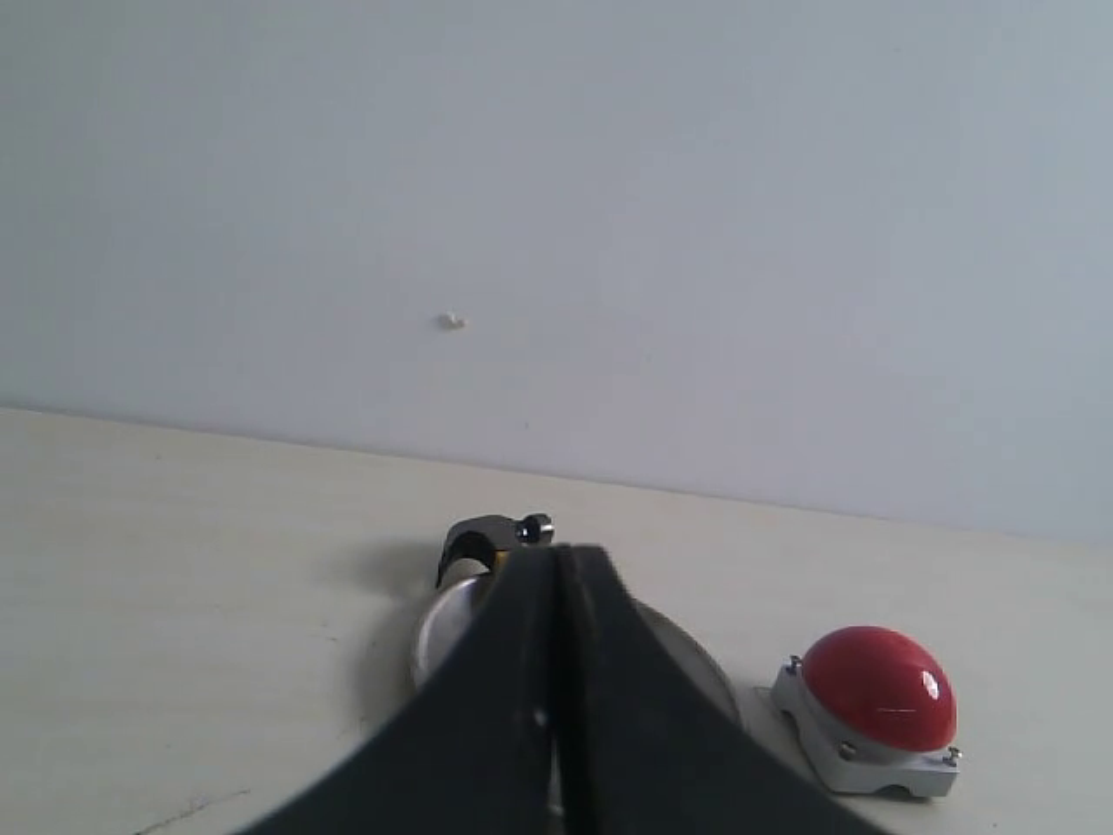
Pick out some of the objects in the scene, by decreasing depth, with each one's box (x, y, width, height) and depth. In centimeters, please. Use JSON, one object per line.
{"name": "metal bowl", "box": [410, 574, 331, 240], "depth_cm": 52.0}
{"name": "red push button", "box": [802, 626, 154, 126], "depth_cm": 49.6}

